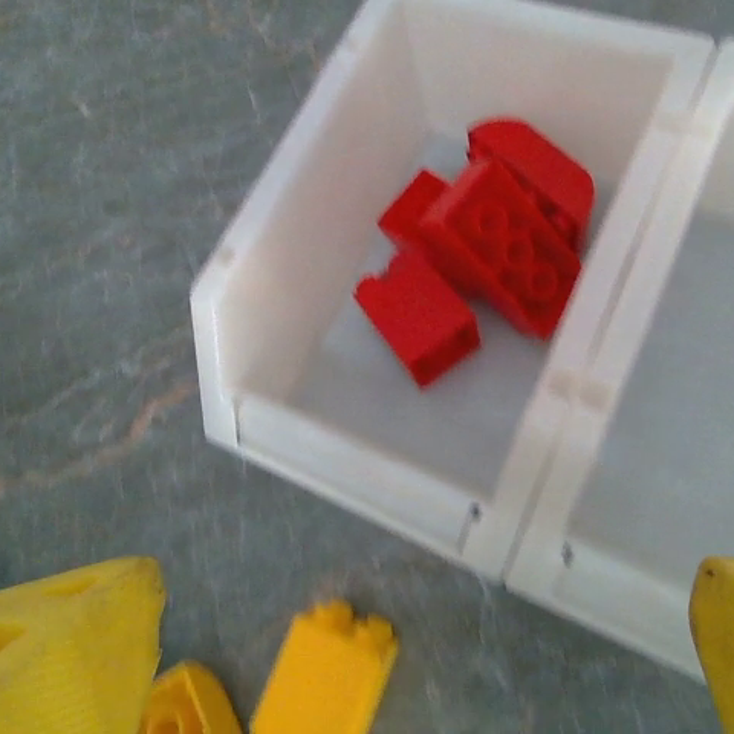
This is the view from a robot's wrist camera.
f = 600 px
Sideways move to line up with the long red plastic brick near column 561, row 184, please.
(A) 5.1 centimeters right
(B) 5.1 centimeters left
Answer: (A) 5.1 centimeters right
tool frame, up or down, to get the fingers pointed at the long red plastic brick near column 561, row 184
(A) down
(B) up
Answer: (B) up
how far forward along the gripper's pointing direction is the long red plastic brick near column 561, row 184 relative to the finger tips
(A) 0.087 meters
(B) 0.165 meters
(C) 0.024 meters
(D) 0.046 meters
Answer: (B) 0.165 meters
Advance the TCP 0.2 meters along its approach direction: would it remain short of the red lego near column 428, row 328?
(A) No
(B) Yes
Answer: (A) No
